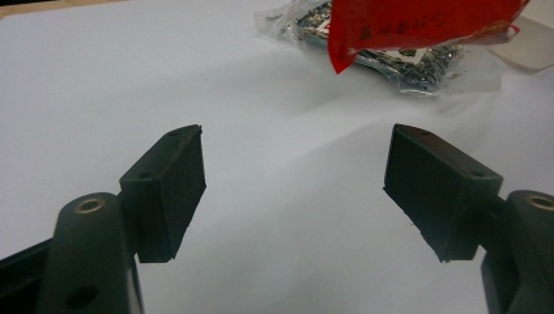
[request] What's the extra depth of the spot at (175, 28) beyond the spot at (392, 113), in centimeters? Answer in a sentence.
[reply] The depth offset of the spot at (175, 28) relative to the spot at (392, 113) is 6.2 cm.
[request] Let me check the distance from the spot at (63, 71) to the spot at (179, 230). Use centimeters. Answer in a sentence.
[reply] The 3D distance between the spot at (63, 71) and the spot at (179, 230) comes to 25.6 cm.
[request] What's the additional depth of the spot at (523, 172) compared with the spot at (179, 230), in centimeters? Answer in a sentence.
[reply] The difference in camera distance, the spot at (523, 172) minus the spot at (179, 230), is 14.8 cm.
